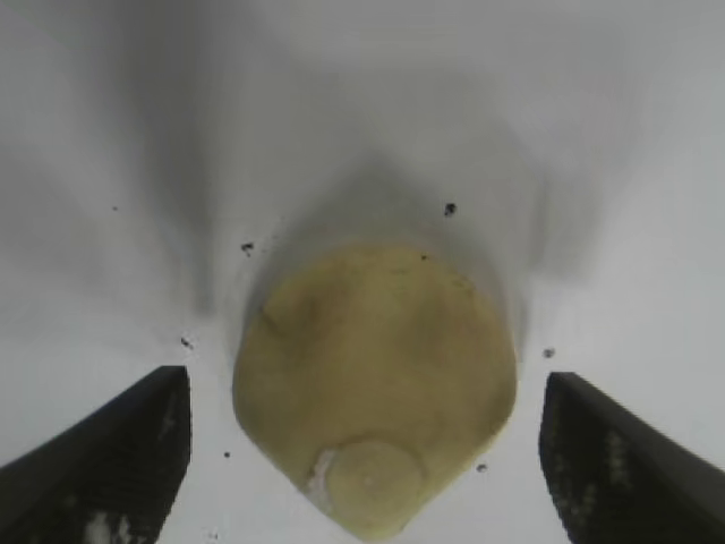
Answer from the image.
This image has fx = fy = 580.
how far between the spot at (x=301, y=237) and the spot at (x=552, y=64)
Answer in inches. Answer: 2.7 inches
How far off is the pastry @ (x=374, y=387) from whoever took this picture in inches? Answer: 4.2 inches
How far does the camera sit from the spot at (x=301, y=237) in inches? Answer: 5.3 inches
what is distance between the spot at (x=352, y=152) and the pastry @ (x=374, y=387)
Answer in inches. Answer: 2.1 inches
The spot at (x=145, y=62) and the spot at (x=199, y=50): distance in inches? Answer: 0.5 inches
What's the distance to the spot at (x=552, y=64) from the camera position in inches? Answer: 5.0 inches
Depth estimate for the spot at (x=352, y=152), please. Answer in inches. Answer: 5.2 inches
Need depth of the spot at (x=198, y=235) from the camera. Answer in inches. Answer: 5.4 inches
